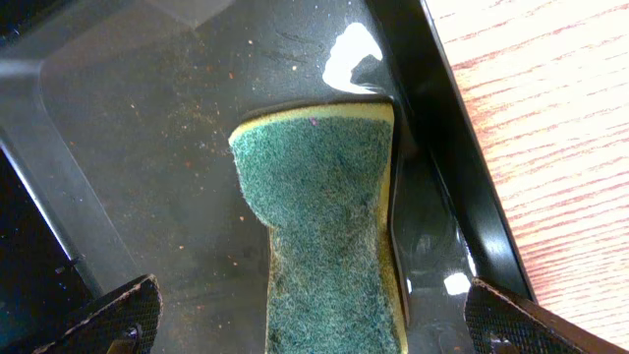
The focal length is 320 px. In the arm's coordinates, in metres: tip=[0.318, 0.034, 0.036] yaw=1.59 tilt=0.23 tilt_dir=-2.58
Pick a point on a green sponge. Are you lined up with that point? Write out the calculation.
Green sponge: at (329, 226)
Where the gripper would land: (316, 266)
Offset right in the image ≈ 0.004 m
Offset up in the image ≈ 0.015 m
Image right, in the arm's axes = (cos(yaw), sin(yaw)) = (cos(1.59), sin(1.59)) = (-0.019, 1.000)
Image up, in the arm's axes = (-sin(yaw), cos(yaw)) = (-1.000, -0.019)
Move = offset right × image right + offset up × image up = 0.004 × (-0.019, 1.000) + 0.015 × (-1.000, -0.019) = (-0.015, 0.004) m
Goal = tip + move = (0.318, 0.034) + (-0.015, 0.004) = (0.303, 0.038) m
Length of the move = √((-0.015)² + 0.004²) = 0.016 m
Lined up (within 0.02 m)? 0.016 < 0.02, so yes
